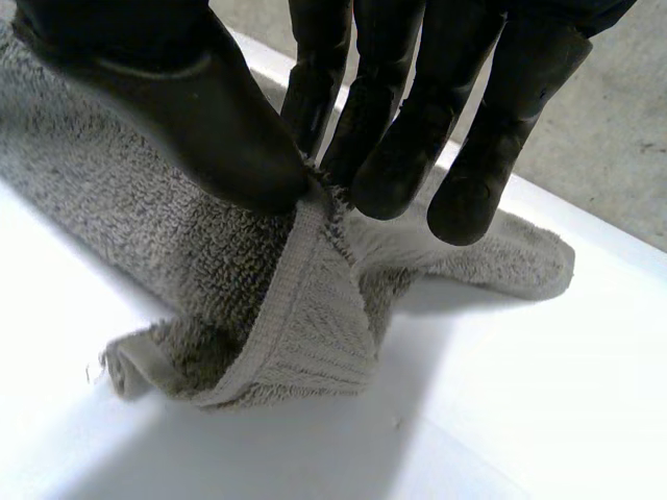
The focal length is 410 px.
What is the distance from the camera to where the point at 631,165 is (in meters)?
0.539

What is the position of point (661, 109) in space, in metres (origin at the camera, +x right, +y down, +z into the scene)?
(0.413, -0.170, 0.507)

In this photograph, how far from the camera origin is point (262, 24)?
0.725m

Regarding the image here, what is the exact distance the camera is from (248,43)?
708 millimetres

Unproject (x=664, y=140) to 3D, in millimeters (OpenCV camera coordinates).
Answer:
(423, -135, 514)

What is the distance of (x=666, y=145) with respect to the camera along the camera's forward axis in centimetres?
51.5

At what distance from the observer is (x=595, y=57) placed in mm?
520

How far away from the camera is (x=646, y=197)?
0.542 meters

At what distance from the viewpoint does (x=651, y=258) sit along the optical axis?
0.492 meters

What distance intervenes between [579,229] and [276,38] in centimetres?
57.4

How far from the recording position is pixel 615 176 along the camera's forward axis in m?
0.550

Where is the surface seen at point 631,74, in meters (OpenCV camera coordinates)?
(0.377, -0.216, 0.509)

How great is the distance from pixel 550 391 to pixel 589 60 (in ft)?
1.661

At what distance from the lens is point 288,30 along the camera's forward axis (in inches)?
27.74
